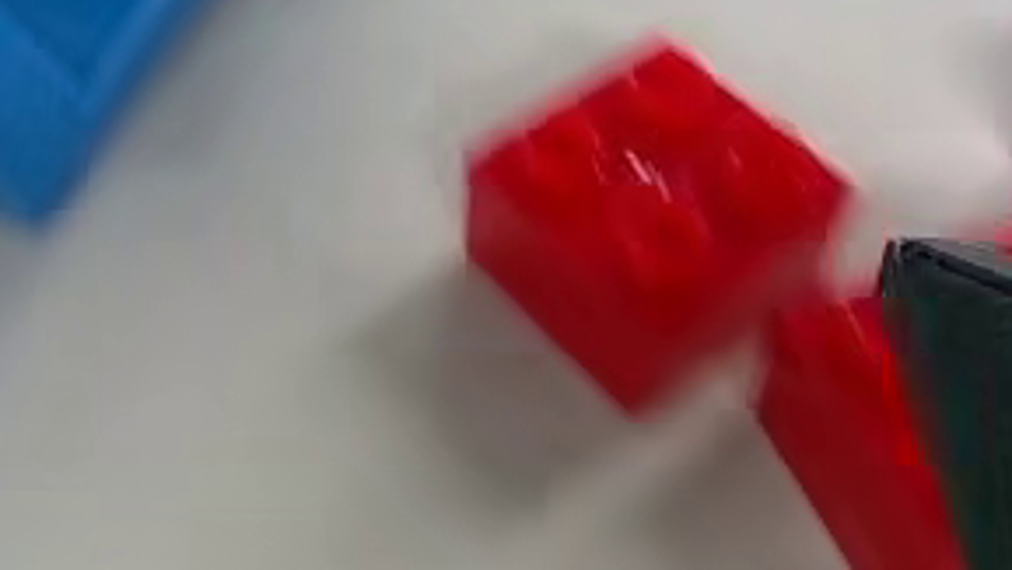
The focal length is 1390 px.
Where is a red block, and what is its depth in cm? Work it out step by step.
Position in the image: (653, 211)
Opposite edges: (537, 325), (747, 109)
Size in pixels = √((747 - 537)² + (325 - 109)²) = 301 px
Physical size ≈ 3.6 cm
Distance from the camera = focal length × physical size / size in pixels = 1390 × 3.6 / 301 = 16.6 cm
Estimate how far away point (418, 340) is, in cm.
17.5
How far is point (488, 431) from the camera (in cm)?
16.7
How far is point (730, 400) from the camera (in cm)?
16.4
